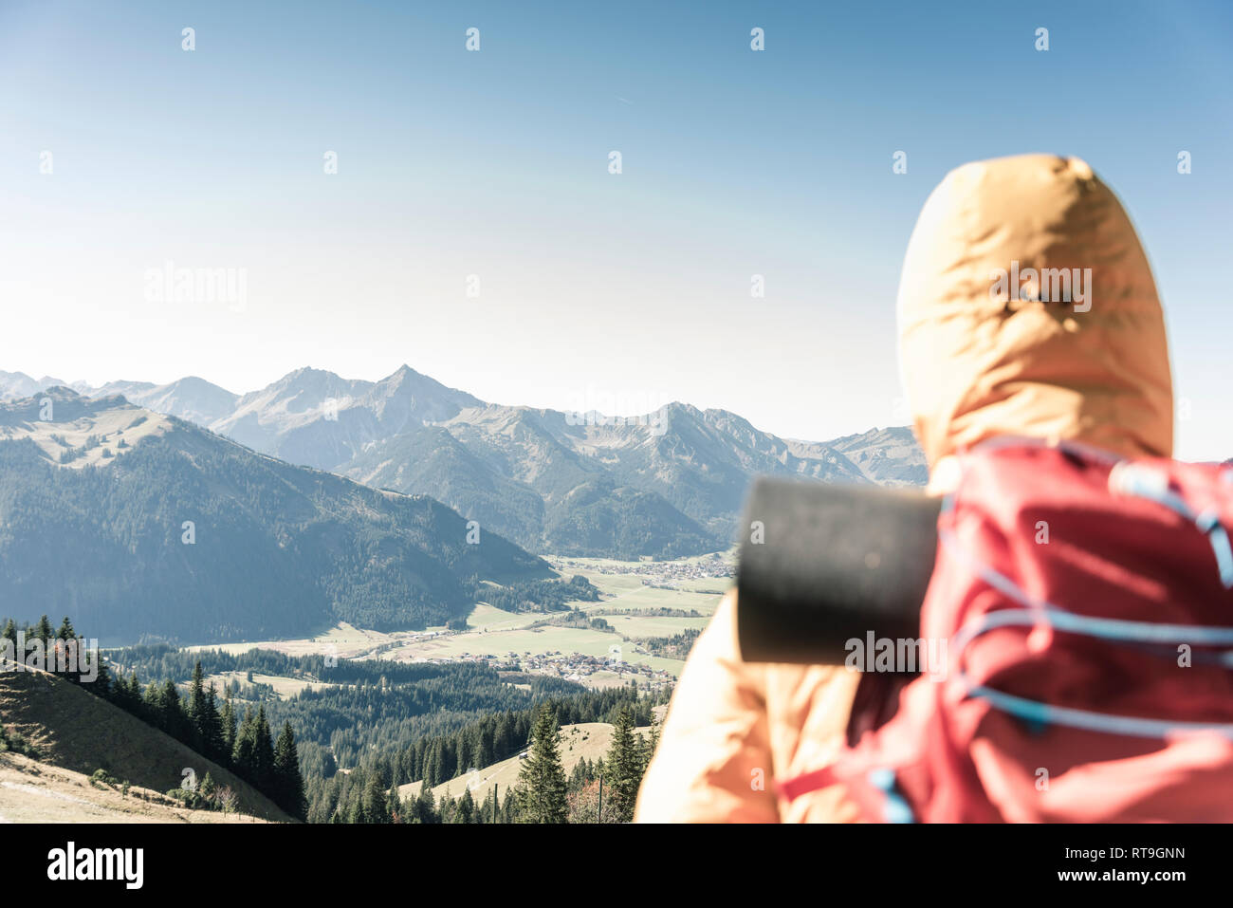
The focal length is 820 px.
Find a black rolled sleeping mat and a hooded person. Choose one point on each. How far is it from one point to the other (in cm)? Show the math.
Black rolled sleeping mat: pixel (830, 567), depth ≈ 80.9 cm
Hooded person: pixel (970, 377), depth ≈ 85.6 cm
Offset across the image ≈ 25.1 cm
Depth offset = 85.6 - 80.9 = 4.7 cm
Straight-line distance = sqrt(offset across the image^2 + depth offset^2) = sqrt(25.1^2 + 4.7^2) = 25.5 cm
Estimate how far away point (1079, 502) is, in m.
0.787
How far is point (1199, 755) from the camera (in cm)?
78.3
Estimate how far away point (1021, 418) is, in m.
0.850
